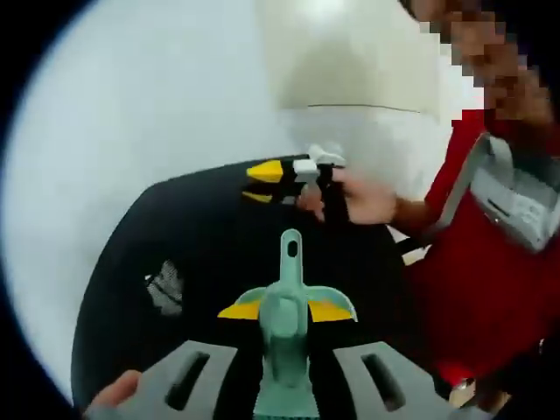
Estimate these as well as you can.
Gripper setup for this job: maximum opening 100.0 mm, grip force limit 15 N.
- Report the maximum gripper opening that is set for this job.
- 100.0 mm
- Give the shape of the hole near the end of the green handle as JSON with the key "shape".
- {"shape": "oval"}
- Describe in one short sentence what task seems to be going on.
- Someone seems to be using hand-held grippers to handle a small cleaning set on a black table.
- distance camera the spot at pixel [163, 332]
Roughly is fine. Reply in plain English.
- I'd estimate 18 centimeters.
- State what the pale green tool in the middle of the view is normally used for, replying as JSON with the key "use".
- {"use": "sweeping up dust and debris"}
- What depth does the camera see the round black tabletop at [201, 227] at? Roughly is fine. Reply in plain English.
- 34 centimeters, roughly.
